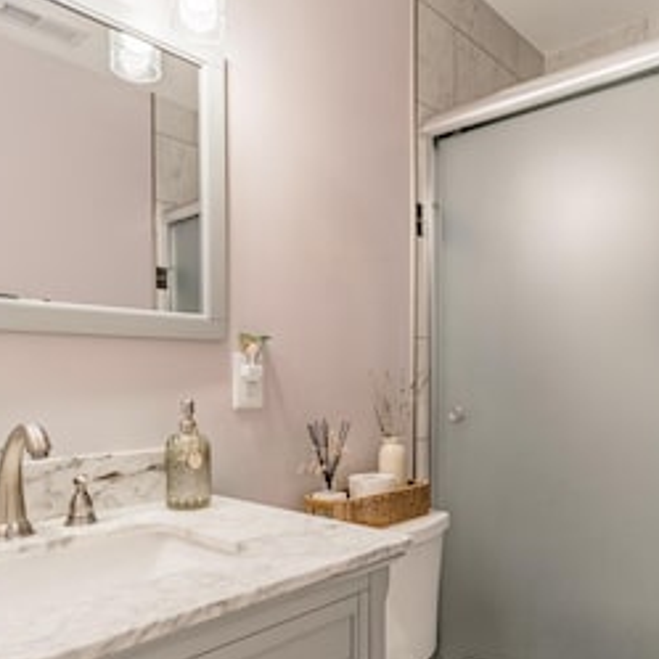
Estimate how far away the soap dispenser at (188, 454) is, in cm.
105.8
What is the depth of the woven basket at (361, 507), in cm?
135.0
